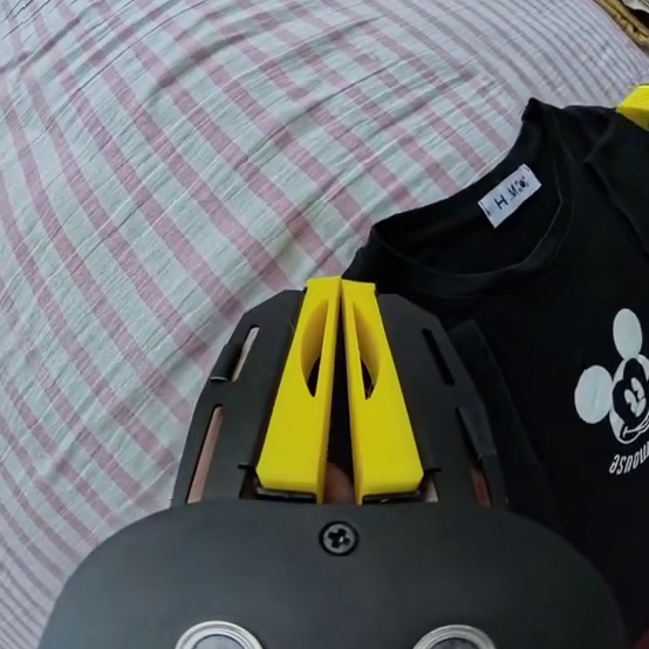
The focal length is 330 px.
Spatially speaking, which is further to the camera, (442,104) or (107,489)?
(442,104)

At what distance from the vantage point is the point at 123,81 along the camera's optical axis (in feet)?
0.70

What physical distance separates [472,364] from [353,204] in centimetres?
14.7

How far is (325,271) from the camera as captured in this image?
234 millimetres

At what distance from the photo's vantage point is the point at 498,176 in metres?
0.24

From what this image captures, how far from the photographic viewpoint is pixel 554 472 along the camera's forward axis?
0.23 meters

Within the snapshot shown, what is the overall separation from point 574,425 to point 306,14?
18.11 inches

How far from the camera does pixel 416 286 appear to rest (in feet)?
0.75

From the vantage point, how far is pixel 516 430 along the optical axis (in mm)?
229

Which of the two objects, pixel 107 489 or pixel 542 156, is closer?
pixel 107 489

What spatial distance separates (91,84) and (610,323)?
1.784 ft

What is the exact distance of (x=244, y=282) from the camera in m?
0.23

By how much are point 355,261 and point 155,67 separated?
255mm

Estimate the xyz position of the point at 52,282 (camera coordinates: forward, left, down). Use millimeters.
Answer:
(208, 217, -26)

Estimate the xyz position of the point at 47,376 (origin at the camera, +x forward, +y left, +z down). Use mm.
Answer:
(205, 217, 48)

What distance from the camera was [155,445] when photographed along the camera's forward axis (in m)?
0.22

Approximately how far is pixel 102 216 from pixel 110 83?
0.14m

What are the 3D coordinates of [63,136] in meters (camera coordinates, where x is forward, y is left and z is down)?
(0.210, 0.239, -0.161)

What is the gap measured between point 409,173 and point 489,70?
17.5 centimetres

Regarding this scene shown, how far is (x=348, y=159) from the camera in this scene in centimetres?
23.3
